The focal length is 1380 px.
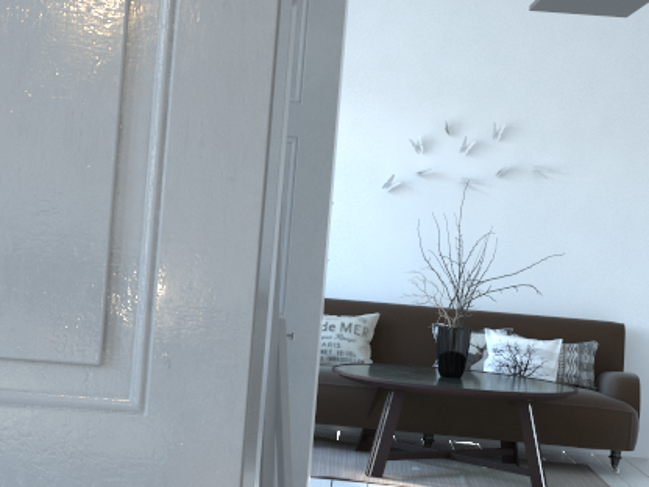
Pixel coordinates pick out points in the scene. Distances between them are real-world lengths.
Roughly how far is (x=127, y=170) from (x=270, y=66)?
217 millimetres

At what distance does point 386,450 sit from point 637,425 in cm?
165

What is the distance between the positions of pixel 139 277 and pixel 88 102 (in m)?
0.22

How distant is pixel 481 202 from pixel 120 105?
7.18 meters

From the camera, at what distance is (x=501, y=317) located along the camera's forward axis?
8.51 meters

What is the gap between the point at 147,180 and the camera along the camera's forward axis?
168cm

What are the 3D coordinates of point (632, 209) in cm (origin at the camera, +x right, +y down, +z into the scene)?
(190, -20, 873)

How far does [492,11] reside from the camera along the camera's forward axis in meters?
8.77

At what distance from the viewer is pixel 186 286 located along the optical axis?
1680 mm

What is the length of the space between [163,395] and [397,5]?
24.1 feet

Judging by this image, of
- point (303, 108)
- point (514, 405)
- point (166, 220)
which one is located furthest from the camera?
point (514, 405)

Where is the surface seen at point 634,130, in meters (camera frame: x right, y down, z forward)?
(1.91, -0.70, 8.74)

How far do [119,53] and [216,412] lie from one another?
452mm

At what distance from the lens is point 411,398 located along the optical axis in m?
7.78

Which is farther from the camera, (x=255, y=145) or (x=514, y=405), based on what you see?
(x=514, y=405)

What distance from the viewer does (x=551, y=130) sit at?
875 centimetres

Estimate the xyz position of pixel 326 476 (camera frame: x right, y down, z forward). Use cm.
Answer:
(1, 115, 681)

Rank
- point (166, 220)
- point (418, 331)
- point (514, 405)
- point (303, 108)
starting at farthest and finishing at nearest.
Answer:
point (418, 331), point (514, 405), point (303, 108), point (166, 220)

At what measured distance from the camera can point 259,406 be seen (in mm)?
1977

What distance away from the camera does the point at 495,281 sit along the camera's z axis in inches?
344

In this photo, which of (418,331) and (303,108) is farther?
(418,331)

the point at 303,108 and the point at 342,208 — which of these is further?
the point at 342,208

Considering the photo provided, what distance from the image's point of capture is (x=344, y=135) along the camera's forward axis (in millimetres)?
8785
